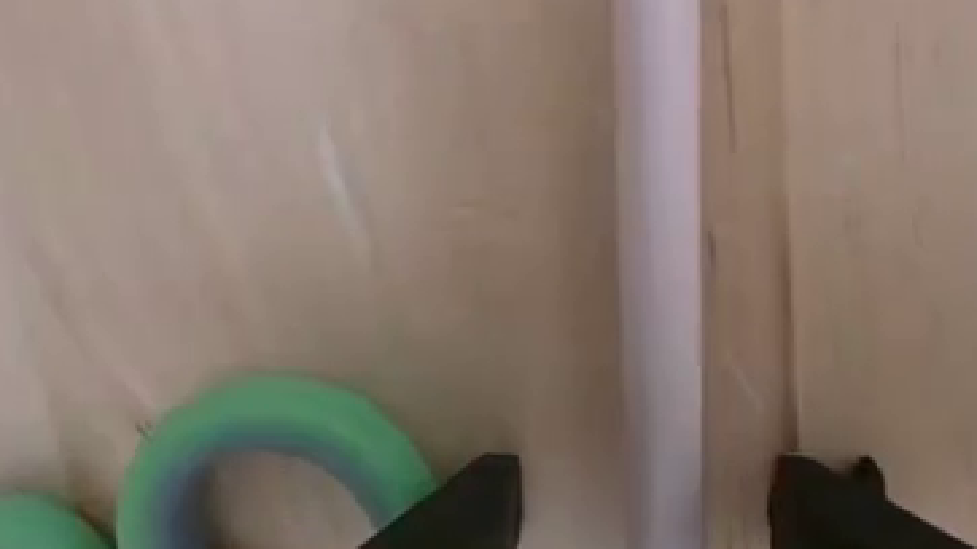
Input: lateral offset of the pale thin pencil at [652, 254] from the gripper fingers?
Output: left 2mm
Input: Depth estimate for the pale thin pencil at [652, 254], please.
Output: 90mm
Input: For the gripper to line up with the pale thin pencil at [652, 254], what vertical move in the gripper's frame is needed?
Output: up 32mm
